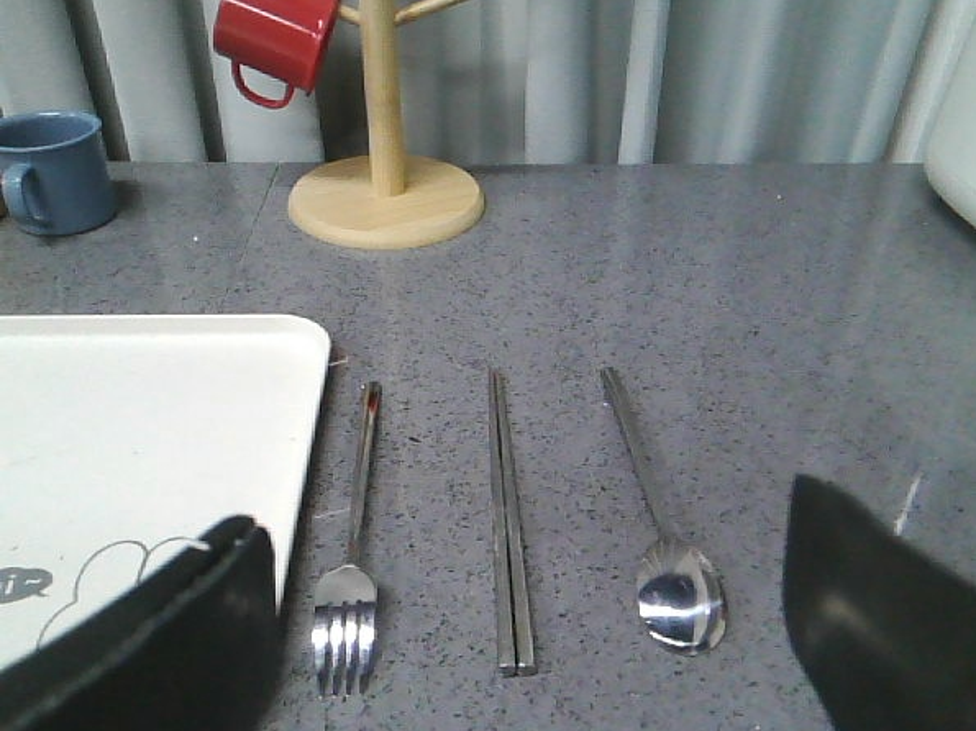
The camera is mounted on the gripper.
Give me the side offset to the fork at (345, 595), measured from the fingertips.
Approximately 74 mm to the left.
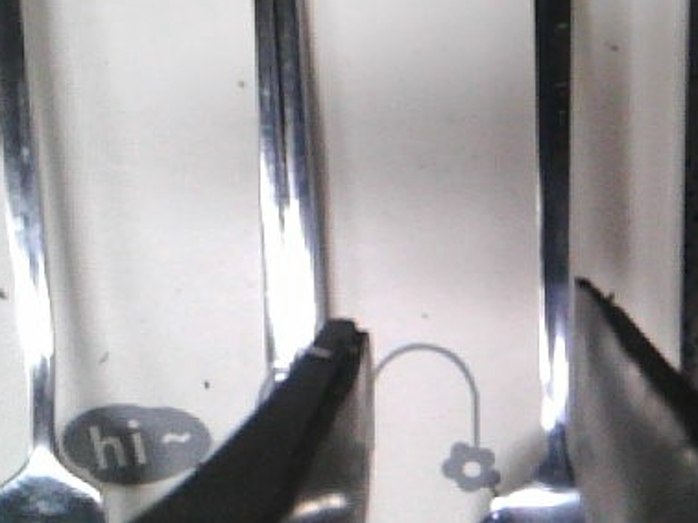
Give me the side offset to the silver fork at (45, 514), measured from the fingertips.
Approximately 86 mm to the left.
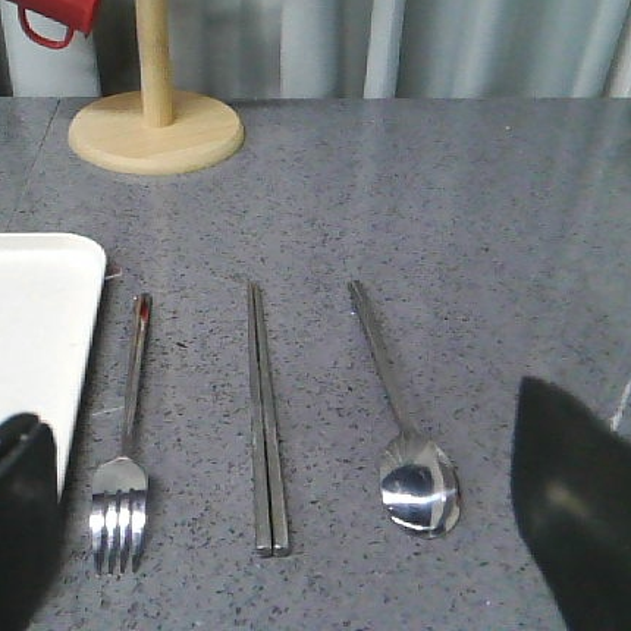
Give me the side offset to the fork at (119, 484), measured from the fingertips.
Approximately 74 mm to the left.
